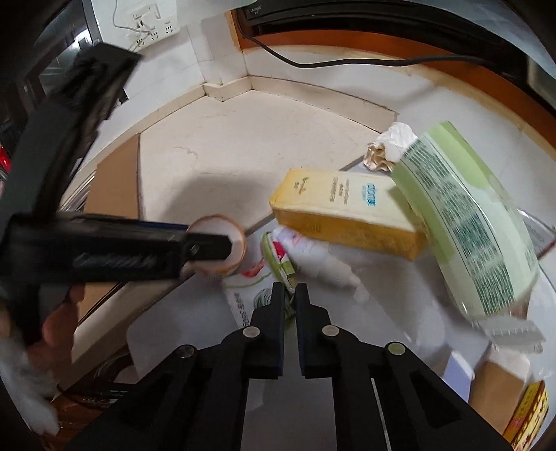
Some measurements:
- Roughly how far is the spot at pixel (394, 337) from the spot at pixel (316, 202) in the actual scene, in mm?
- 94 mm
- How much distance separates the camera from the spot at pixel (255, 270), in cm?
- 14.3 cm
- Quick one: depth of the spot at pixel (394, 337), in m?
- 0.107 m
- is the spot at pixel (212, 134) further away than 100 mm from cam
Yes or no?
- Yes
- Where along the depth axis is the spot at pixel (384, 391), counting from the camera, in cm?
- 5.2 cm
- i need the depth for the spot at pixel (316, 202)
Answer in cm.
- 11.7 cm
